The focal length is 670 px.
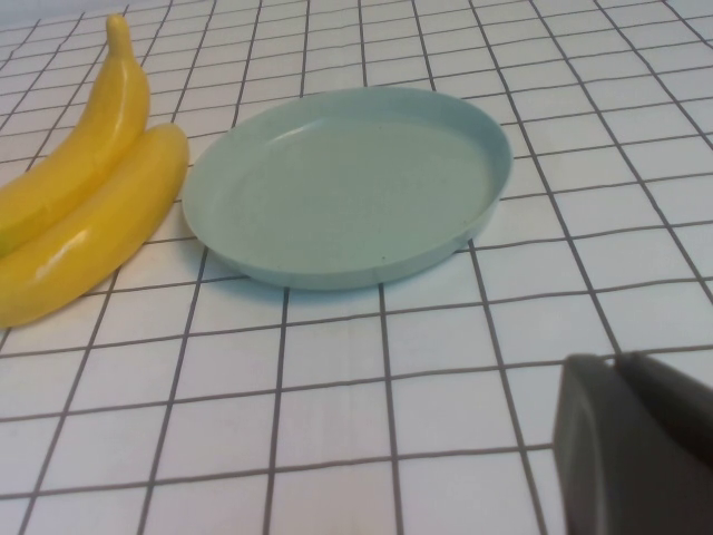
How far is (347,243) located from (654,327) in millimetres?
155

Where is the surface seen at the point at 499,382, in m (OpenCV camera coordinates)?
(0.061, 0.042, 0.283)

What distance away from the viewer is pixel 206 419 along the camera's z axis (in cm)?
28.7

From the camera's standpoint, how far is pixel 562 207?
0.367 m

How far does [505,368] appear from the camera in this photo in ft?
0.944

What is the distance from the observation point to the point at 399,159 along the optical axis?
417 millimetres

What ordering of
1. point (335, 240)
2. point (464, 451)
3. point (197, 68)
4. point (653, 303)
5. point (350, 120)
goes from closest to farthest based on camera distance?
point (464, 451) → point (653, 303) → point (335, 240) → point (350, 120) → point (197, 68)

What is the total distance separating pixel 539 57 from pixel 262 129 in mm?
217

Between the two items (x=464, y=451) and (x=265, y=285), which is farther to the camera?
(x=265, y=285)

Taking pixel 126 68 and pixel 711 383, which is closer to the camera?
pixel 711 383

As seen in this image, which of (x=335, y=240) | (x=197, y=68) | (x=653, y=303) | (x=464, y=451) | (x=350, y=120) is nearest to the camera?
(x=464, y=451)

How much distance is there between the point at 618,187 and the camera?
0.373 m

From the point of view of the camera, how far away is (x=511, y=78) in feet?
1.598

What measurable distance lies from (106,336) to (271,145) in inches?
6.97

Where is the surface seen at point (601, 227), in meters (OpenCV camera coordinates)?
(0.127, -0.028, 0.350)

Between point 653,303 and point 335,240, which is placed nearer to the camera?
point 653,303

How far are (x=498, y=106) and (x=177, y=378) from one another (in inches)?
11.25

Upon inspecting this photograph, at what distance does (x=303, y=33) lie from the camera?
0.601m

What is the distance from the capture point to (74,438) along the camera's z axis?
0.948 ft

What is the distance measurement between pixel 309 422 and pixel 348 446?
2.1 cm

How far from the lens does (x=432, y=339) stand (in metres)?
0.306

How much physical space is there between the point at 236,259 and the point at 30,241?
0.110 metres

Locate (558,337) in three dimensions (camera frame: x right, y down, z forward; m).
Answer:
(0.090, 0.024, 0.297)
